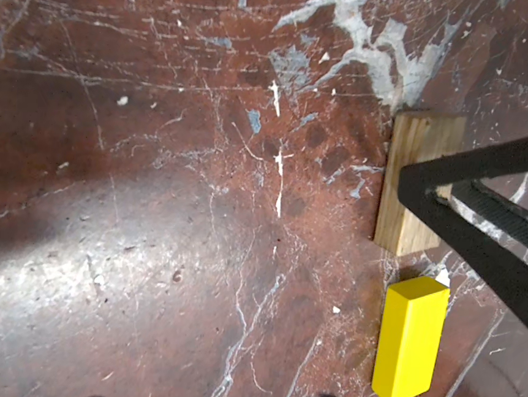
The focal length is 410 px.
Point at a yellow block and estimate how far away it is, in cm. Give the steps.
Position in the image: (416, 299)
Opposite edges: (379, 336), (439, 346)
Size in pixels = sqrt((439 - 379)^2 + (346 - 336)^2) = 61 px
Actual size ≈ 3.3 cm
Depth = focal length * actual size / size in pixels = 410 * 3.3 / 61 = 22.2 cm
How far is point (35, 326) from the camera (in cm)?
13.9
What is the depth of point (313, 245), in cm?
18.4
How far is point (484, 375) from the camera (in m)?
0.287
